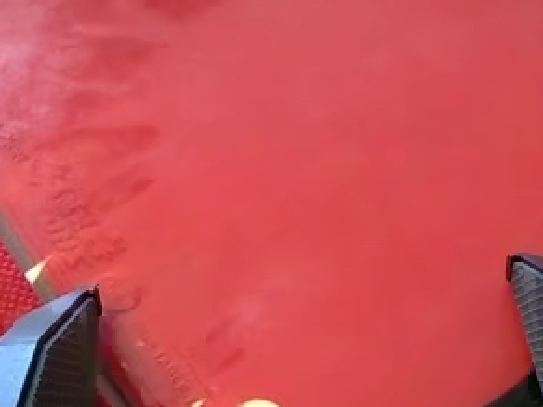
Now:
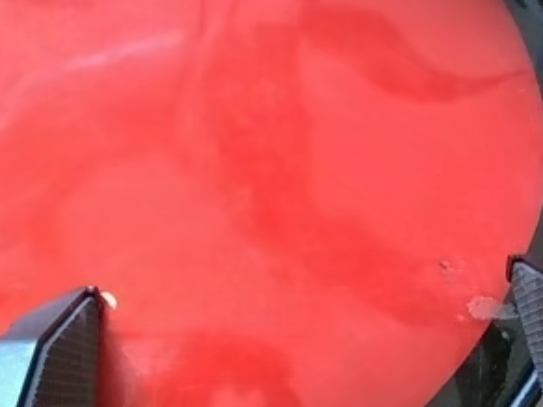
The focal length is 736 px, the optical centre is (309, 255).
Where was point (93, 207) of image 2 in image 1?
[222, 179]
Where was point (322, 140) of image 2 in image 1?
[442, 118]
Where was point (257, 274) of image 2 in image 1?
[376, 241]
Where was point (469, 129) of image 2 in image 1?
out of view
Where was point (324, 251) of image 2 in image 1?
[443, 221]
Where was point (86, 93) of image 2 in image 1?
[219, 81]
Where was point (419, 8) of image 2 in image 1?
out of view
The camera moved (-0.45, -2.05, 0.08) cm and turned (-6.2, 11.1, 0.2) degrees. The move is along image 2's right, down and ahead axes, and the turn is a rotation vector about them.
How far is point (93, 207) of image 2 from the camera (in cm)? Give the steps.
In image 1: (222, 179)
Lens distortion: small
Without the rotation = (222, 179) rotated by (6.2, -11.1, -0.2) degrees = (69, 92)
Parallax in y = 92 - 207 = -115 px
Pixels from centre = 92 - 255 = -163 px
Depth = (focal length · move down - pixels from centre · move ahead) / parallax = (736 · (-2.05) - (-163) · 0.08) / (-115) = (-1508.8 - (-13.04)) / (-115) = -1495.76 / (-115) = 13.0 cm
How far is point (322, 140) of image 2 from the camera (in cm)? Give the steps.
In image 1: (442, 118)
Lens distortion: small
Without the rotation = (442, 118) rotated by (6.2, -11.1, -0.2) degrees = (299, 36)
Parallax in y = 36 - 140 = -104 px
Pixels from centre = 36 - 255 = -219 px
Depth = (focal length · move down - pixels from centre · move ahead) / parallax = (736 · (-2.05) - (-219) · 0.08) / (-104) = (-1508.8 - (-17.52)) / (-104) = -1491.28 / (-104) = 14.3 cm
